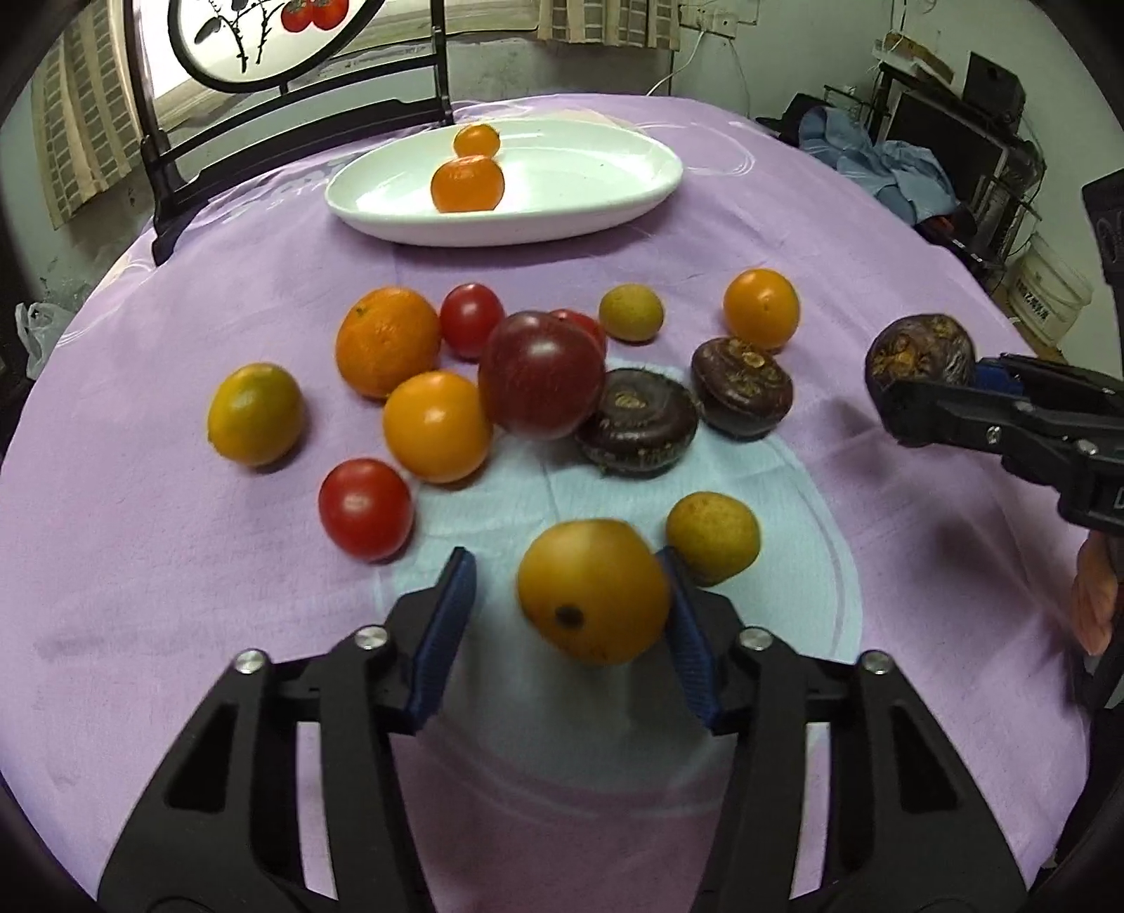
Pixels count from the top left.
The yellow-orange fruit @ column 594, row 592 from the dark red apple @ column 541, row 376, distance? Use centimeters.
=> 5.5 centimeters
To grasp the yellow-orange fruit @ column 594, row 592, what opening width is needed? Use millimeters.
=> 33 millimeters
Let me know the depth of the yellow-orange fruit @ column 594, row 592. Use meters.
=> 0.090 meters
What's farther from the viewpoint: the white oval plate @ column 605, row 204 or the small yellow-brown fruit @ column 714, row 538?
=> the white oval plate
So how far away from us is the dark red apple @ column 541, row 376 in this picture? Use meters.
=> 0.111 meters
